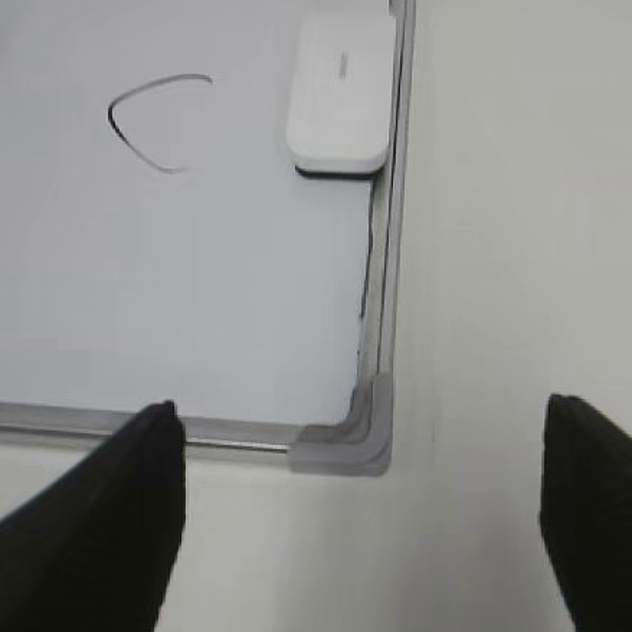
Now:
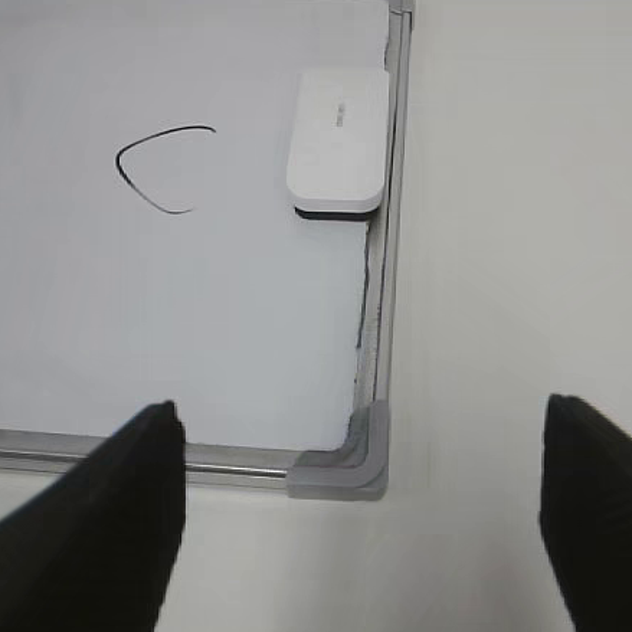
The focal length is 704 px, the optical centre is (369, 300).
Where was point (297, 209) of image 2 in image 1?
[298, 168]
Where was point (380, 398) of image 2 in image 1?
[384, 370]
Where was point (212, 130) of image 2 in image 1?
[209, 80]
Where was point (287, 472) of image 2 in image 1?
[288, 448]
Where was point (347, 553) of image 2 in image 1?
[350, 530]
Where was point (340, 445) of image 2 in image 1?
[342, 419]
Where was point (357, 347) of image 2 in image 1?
[360, 317]
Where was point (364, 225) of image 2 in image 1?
[368, 185]
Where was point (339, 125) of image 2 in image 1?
[342, 77]
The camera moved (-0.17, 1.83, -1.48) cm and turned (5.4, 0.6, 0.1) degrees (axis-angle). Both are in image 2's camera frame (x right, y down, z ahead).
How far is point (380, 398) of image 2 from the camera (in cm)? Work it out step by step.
In image 1: (384, 370)
Lens distortion: small
Corrected for the turn = (384, 370) rotated by (-5.4, -0.6, -0.1) degrees = (377, 438)
Parallax in y = 438 - 398 = 40 px
Pixels from centre = 438 - 300 = 138 px
Depth = (focal length * move down - pixels from centre * move ahead) / parallax = (704 * 1.83 - 138 * (-1.48)) / 40 = (1288.32 - (-204.24)) / 40 = 1492.56 / 40 = 37.3 cm
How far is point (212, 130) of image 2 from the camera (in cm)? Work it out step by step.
In image 1: (209, 80)
Lens distortion: small
Corrected for the turn = (209, 80) rotated by (-5.4, -0.6, -0.1) degrees = (205, 151)
Parallax in y = 151 - 130 = 21 px
Pixels from centre = 151 - 300 = -149 px
Depth = (focal length * move down - pixels from centre * move ahead) / parallax = (704 * 1.83 - (-149) * (-1.48)) / 21 = (1288.32 - 220.52) / 21 = 1067.8 / 21 = 50.8 cm
